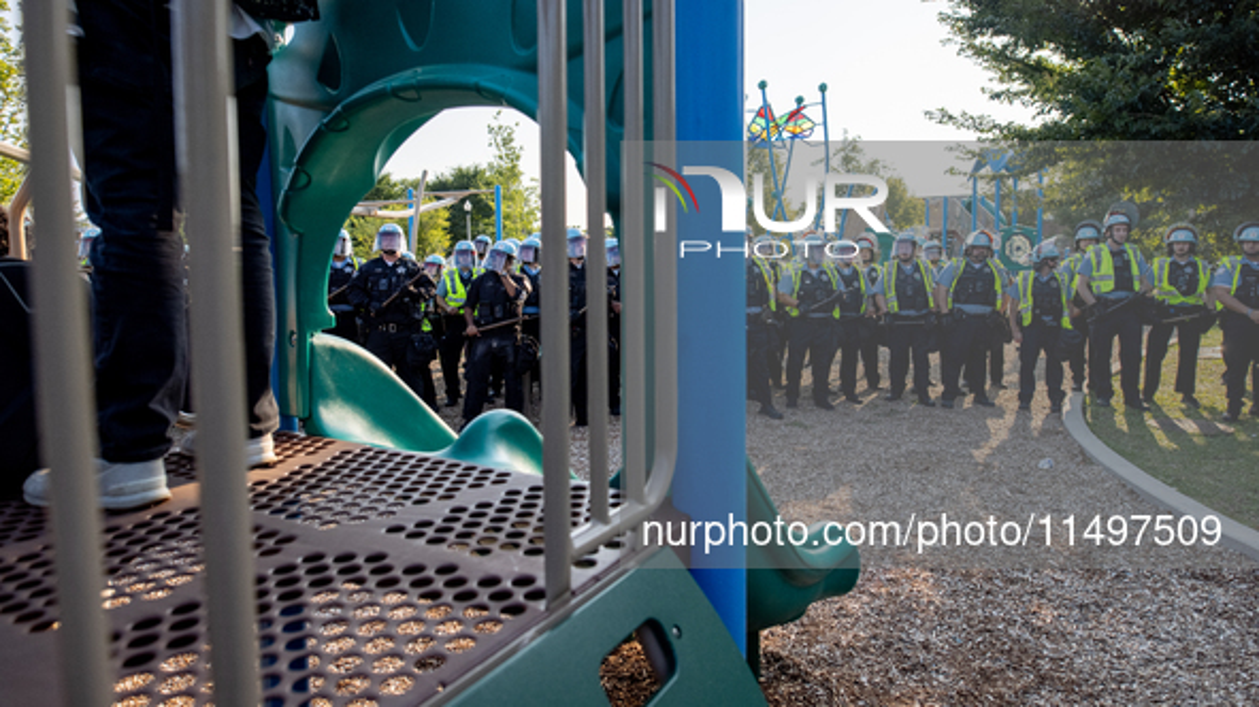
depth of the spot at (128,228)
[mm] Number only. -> 1873
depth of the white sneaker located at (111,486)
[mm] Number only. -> 1914
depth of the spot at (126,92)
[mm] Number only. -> 1881
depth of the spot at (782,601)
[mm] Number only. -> 2236
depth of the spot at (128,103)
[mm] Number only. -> 1883
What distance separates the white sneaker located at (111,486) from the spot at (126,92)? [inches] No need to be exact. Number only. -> 32
